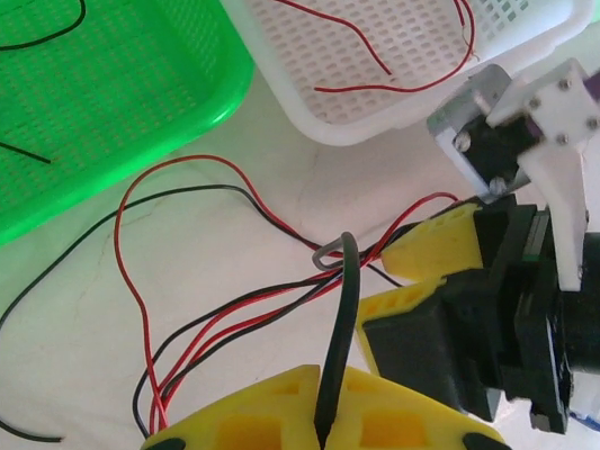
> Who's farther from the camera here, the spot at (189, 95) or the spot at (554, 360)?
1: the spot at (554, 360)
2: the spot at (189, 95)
2
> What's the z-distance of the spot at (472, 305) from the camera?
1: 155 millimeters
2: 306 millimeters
1
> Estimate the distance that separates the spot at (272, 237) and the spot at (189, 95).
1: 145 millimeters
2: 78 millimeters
1
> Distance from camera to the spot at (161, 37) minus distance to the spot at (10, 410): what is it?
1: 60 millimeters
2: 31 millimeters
1
